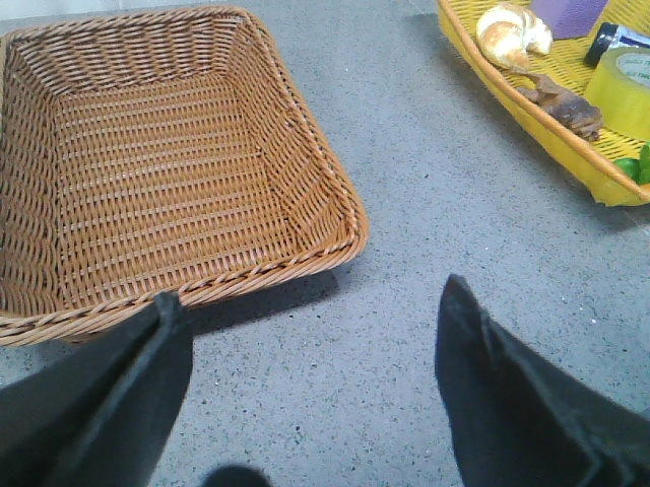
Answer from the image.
Q1. For this image, determine the depth of the spot at pixel (592, 182). Measure in centimetres.
A1. About 41.6 centimeters.

Q2. what depth is the spot at pixel (5, 201) at
Measure in centimetres.
A2. About 33.7 centimeters.

Q3. Order the spot at pixel (3, 225) and the spot at pixel (501, 448) by distance to the camera: which is closest?
A3. The spot at pixel (501, 448).

Q4. I'm wondering how far the spot at pixel (3, 225) is from the spot at pixel (26, 406). Measure in centimetres.
A4. About 30.7 centimeters.

Q5. What's the depth of the spot at pixel (55, 464) in this frame? Measure in centimetres.
A5. About 6.4 centimeters.

Q6. From the camera, how far is the spot at pixel (26, 406)? Measure in centimetres.
A6. About 6.6 centimeters.

Q7. Camera distance of the spot at pixel (267, 461)? Measure in centimetres.
A7. About 29.0 centimeters.

Q8. Using depth, how far is the spot at pixel (267, 461) from the spot at pixel (5, 201)? Measure in centimetres.
A8. About 24.1 centimeters.

